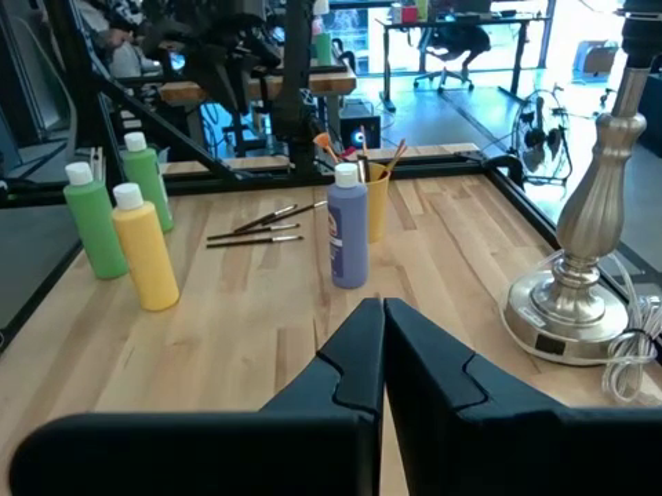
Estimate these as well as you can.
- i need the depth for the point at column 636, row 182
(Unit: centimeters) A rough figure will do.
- Approximately 271 cm.
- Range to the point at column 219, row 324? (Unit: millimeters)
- The depth is 550 mm.
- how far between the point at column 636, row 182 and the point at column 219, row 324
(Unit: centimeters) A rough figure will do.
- Approximately 302 cm.
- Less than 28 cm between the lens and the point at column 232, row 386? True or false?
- false
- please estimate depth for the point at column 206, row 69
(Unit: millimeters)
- Roughly 534 mm from the viewpoint.
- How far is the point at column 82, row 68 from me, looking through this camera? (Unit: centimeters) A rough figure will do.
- Roughly 75 cm.
